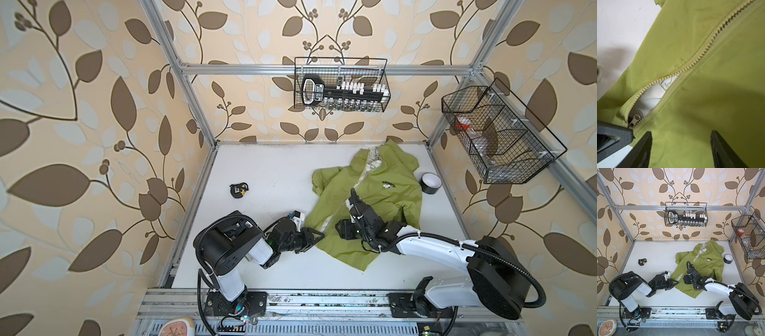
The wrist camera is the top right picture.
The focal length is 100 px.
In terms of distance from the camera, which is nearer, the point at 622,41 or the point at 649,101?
the point at 649,101

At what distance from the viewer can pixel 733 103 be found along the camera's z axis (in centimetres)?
12.8

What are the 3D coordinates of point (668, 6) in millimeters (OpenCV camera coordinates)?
(-17, -104, 137)

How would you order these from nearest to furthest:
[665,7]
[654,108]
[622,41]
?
[665,7] < [654,108] < [622,41]

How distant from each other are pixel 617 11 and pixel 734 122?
13.32 inches

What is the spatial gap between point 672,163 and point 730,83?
140 mm

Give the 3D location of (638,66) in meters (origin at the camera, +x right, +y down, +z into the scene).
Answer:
(-0.071, -0.027, 0.161)

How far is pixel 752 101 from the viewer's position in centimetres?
12.1

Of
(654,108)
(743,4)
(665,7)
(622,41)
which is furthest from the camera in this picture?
(622,41)

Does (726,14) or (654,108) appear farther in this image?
(654,108)

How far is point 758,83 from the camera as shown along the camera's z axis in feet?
0.387

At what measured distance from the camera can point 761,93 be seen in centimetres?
11.8

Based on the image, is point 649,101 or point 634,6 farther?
point 634,6

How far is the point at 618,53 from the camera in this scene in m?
0.221

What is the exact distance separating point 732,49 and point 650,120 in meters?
0.160

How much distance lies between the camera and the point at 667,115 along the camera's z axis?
15.8 centimetres

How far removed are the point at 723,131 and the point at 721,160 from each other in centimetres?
6.3

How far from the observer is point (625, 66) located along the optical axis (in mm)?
208

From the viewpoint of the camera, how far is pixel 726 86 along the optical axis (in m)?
0.129

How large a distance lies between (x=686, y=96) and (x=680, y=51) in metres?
0.062

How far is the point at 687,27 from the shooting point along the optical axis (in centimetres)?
13.6

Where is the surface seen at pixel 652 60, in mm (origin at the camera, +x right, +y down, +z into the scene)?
(-46, -35, 156)

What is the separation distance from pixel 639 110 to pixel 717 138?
0.481 feet
